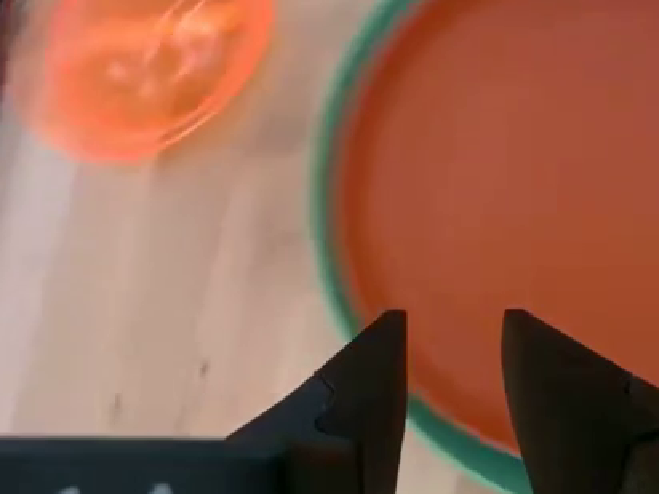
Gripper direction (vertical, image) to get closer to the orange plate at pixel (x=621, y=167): up.
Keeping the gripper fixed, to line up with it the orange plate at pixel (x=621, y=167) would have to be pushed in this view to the left.
